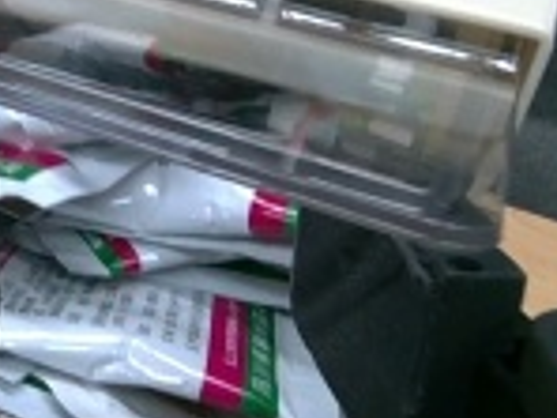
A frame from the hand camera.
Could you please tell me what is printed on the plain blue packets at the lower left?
The packets there are actually mostly white, with red and green bands and some printed text.
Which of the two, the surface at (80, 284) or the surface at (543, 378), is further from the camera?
the surface at (80, 284)
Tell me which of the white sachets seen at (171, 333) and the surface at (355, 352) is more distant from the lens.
the white sachets seen at (171, 333)
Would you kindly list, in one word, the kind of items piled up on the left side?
Sachets
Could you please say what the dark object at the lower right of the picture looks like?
A black, angular gripper part
